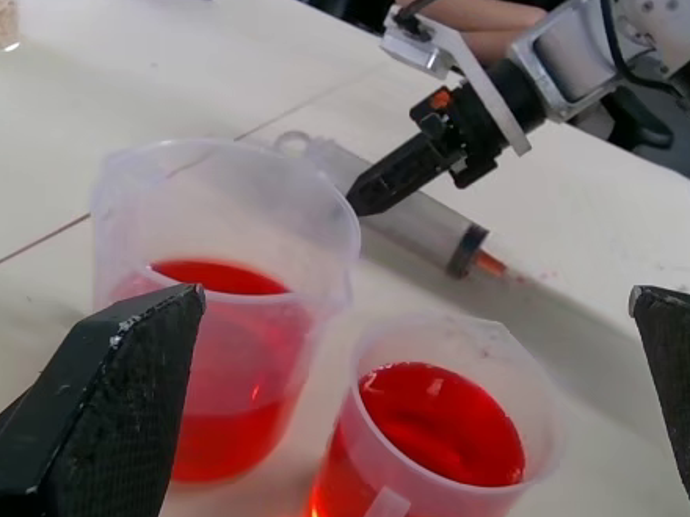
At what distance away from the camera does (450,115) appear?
36.5 cm

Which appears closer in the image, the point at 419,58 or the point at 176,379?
the point at 176,379

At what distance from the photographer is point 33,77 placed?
18.46 inches

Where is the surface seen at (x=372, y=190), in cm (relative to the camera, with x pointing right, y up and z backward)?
(1.7, 4.3, -38.9)

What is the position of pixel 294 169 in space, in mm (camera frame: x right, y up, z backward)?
(-21, 36, -255)

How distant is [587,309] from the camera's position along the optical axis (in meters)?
0.410

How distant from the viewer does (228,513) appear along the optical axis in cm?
24.3

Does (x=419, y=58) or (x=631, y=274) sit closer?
(x=419, y=58)

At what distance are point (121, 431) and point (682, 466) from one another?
0.246 feet

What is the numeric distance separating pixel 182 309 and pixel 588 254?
43.0 cm

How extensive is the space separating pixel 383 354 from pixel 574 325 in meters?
0.207

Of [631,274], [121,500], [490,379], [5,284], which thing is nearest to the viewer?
[121,500]

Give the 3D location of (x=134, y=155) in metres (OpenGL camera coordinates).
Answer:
(-0.079, 0.039, -0.233)

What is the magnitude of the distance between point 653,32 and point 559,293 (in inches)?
6.78

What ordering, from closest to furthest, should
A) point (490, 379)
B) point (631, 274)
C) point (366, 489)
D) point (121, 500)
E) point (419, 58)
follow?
point (121, 500) < point (366, 489) < point (490, 379) < point (419, 58) < point (631, 274)

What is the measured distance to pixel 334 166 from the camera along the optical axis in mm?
451

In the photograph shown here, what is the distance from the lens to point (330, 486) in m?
0.215

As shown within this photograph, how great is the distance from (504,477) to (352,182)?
0.859 ft

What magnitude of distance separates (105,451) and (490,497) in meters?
0.146

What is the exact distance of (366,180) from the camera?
1.279ft

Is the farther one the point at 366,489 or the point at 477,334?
the point at 477,334

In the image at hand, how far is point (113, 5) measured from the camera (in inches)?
23.92

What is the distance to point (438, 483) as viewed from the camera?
18.1 centimetres
